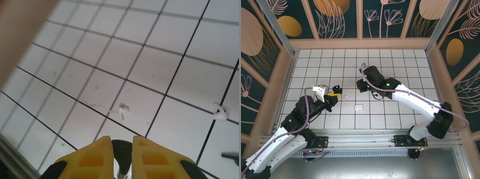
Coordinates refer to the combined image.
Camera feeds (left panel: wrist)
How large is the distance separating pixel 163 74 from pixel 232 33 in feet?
0.532

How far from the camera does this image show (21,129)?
42.4 centimetres

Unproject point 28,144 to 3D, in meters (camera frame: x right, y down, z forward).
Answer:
(-0.248, 0.149, 0.399)

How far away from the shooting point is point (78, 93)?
15.54 inches

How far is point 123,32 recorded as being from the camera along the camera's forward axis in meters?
0.407

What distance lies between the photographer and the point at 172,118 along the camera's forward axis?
11.65 inches

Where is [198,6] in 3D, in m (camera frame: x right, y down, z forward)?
(0.191, -0.201, 0.355)

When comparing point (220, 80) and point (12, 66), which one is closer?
point (220, 80)

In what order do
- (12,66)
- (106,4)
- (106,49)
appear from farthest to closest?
(12,66) → (106,4) → (106,49)

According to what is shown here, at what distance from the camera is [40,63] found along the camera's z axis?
48.7cm

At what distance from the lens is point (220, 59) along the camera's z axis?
301mm

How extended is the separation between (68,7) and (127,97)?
41.5 cm

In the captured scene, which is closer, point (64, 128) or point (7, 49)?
point (64, 128)

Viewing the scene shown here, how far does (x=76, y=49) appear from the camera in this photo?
45.1 cm

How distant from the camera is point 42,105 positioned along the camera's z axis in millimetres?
426

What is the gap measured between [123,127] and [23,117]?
314 mm

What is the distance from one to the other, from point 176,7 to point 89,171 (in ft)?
1.402

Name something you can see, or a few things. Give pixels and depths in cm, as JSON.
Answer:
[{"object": "black earbud", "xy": [121, 150], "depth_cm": 8.3}]
